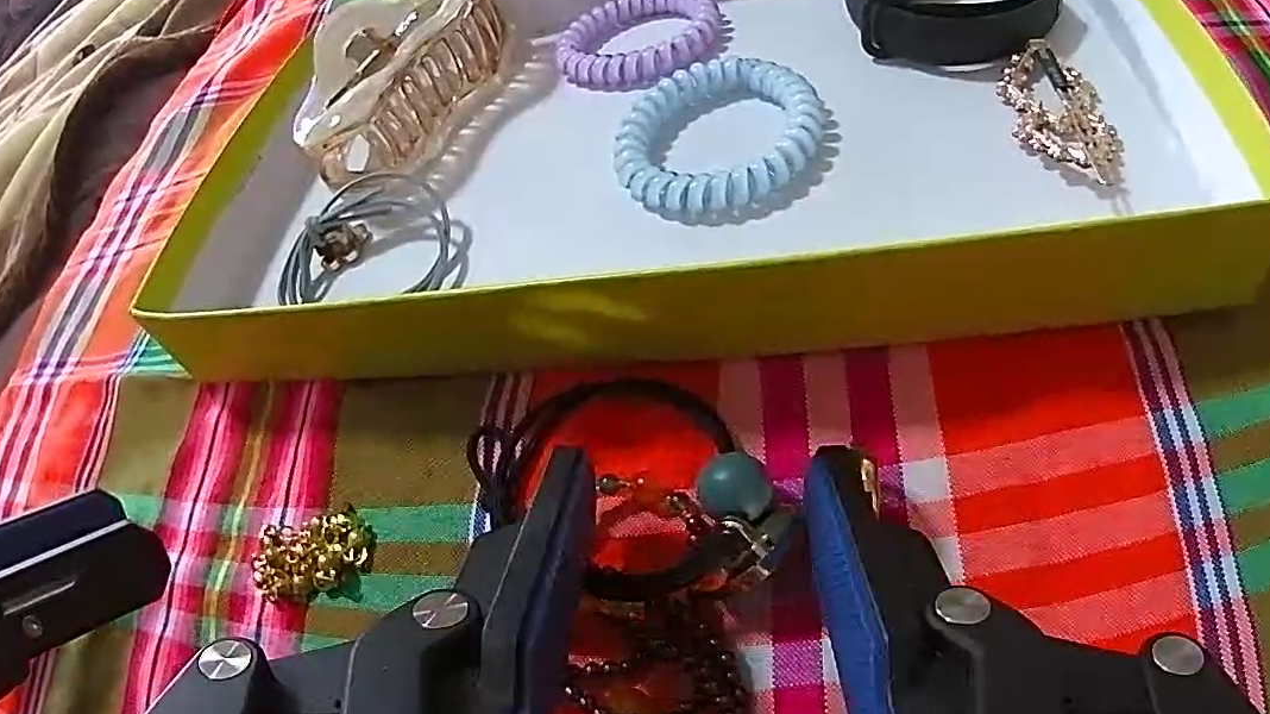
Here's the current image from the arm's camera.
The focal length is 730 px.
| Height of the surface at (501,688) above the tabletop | 5.4 cm |
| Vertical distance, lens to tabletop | 12.6 cm |
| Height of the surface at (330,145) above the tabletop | 2.8 cm |
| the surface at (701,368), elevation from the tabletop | 0.0 cm |
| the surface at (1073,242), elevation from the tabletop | 3.0 cm |
